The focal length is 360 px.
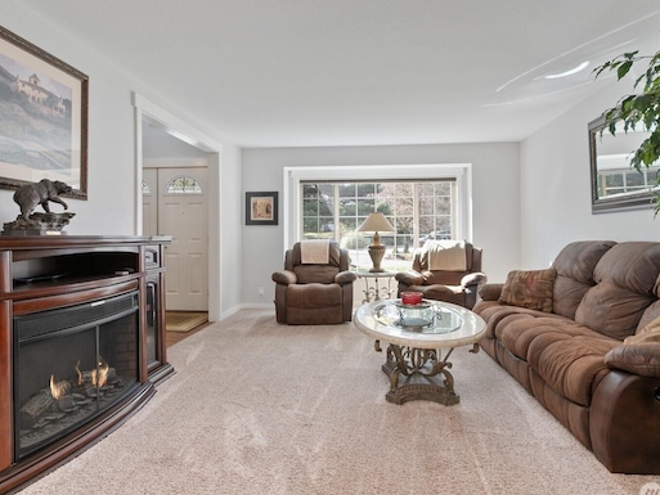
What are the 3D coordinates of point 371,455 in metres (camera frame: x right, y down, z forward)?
(0.20, 1.01, 1.79)

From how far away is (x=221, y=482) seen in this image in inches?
64.5

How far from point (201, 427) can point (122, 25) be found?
2.43 metres

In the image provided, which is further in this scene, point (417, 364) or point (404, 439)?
point (417, 364)

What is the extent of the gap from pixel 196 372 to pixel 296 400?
1003mm

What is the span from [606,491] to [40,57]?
11.9 ft

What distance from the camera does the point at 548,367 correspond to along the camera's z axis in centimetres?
199

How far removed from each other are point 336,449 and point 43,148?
93.0 inches

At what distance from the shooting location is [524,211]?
4.89 m

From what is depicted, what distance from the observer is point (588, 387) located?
1.71 meters

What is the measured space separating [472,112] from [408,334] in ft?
8.89

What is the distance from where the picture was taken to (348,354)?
130 inches

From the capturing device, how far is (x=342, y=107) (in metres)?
3.64

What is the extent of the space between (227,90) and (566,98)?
3.15m

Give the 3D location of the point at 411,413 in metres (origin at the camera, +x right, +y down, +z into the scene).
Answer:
(0.49, 0.99, 2.19)

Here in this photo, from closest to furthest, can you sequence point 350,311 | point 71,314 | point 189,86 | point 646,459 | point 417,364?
1. point 646,459
2. point 71,314
3. point 417,364
4. point 189,86
5. point 350,311

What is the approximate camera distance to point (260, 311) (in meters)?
5.23

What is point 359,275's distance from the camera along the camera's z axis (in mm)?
4552

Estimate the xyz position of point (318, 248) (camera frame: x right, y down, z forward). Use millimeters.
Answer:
(-143, 12, 4877)

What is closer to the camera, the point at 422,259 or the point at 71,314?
the point at 71,314

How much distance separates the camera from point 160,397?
2.51 m

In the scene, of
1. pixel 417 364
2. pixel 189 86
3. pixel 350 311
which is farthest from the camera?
pixel 350 311

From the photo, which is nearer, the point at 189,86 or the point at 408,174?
the point at 189,86
